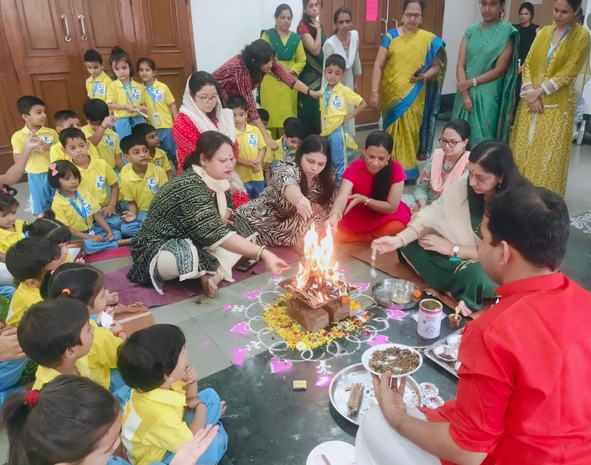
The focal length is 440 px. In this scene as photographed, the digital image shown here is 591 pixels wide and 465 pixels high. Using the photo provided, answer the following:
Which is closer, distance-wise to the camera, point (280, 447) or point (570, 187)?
point (280, 447)

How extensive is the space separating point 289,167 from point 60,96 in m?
3.97

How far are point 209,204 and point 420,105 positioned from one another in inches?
140

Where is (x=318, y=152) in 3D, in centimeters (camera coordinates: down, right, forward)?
(-64, 18, 351)

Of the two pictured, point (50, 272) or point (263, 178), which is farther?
point (263, 178)

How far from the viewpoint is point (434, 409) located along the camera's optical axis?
1.61m

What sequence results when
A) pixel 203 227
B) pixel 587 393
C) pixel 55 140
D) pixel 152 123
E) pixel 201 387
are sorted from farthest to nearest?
pixel 152 123 → pixel 55 140 → pixel 203 227 → pixel 201 387 → pixel 587 393

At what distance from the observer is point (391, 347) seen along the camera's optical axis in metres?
2.28

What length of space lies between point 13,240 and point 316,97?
3.80 meters

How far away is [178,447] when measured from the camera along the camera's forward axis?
1.63 meters

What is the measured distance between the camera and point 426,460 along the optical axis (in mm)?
1425

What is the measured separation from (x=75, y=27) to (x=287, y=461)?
594cm

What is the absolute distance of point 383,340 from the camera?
2686mm

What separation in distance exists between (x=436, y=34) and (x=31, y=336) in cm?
965

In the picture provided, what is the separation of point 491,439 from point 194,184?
238cm

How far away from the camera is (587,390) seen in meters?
1.16

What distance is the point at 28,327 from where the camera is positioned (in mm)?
1727

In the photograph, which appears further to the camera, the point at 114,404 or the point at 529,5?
the point at 529,5

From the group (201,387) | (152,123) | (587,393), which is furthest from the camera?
(152,123)

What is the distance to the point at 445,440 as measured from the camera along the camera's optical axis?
126cm

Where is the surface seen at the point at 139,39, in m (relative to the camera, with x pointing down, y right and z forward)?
(-2.66, -2.15, 6.06)

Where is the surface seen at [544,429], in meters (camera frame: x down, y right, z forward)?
(0.51, 0.65, 1.15)

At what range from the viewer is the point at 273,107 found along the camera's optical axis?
5.93 metres
